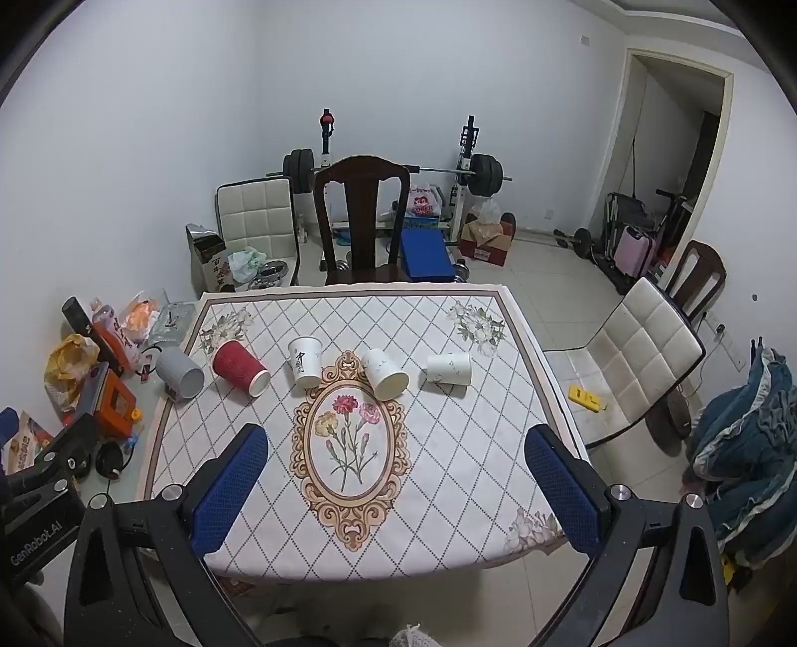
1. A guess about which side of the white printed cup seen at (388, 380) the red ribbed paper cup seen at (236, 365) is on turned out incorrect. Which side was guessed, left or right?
right
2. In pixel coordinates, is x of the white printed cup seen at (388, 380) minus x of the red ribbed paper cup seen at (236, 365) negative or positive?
positive
